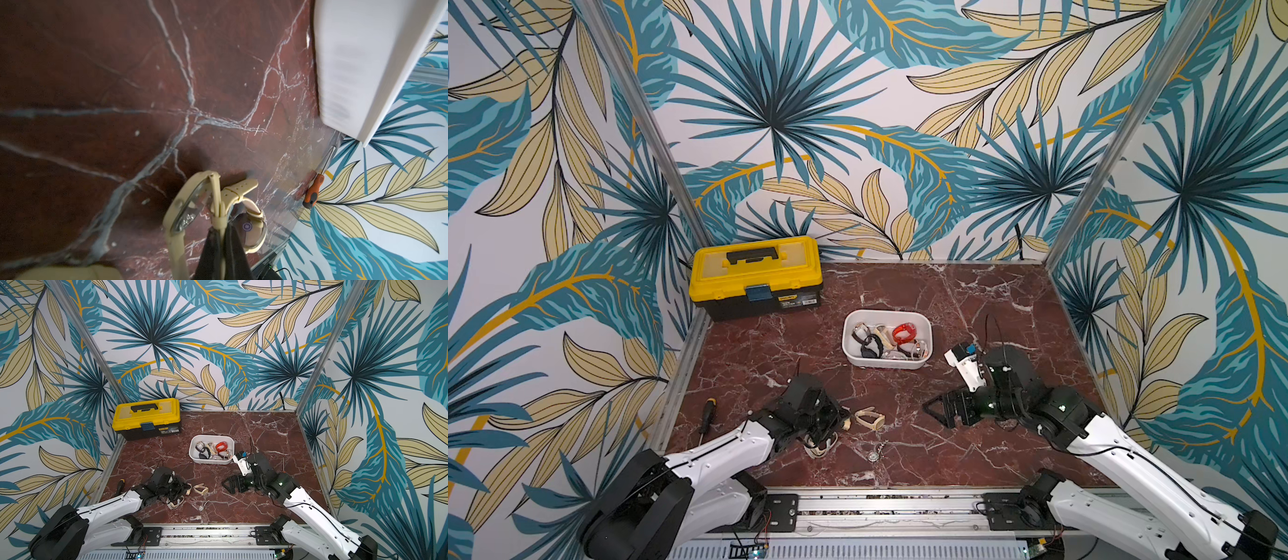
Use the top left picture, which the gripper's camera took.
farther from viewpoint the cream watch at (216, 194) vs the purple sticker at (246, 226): The purple sticker.
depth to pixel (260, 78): 4.4 inches.
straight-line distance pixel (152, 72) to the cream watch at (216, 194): 2.5 inches.
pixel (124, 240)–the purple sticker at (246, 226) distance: 4.3 inches.
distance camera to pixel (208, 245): 3.0 inches.
